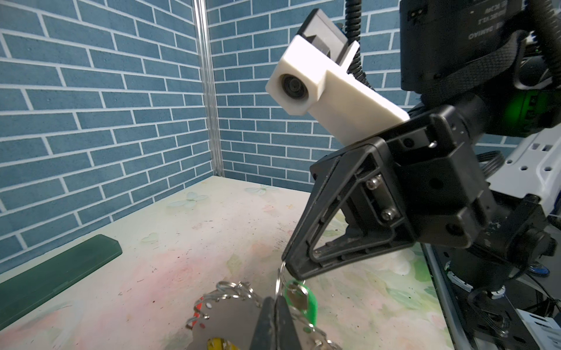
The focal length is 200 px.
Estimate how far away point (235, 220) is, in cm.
51.7
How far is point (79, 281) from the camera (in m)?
0.347
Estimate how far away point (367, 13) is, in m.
0.489
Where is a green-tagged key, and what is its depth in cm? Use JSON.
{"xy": [304, 295], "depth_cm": 10.2}
